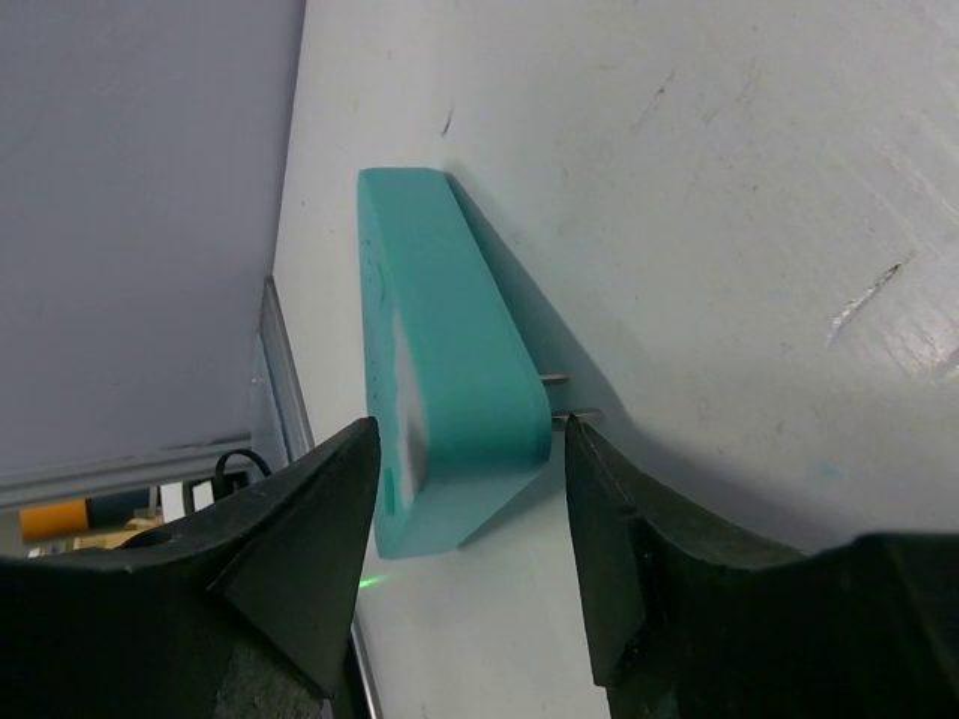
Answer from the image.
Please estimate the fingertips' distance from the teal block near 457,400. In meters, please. approximately 0.017 m
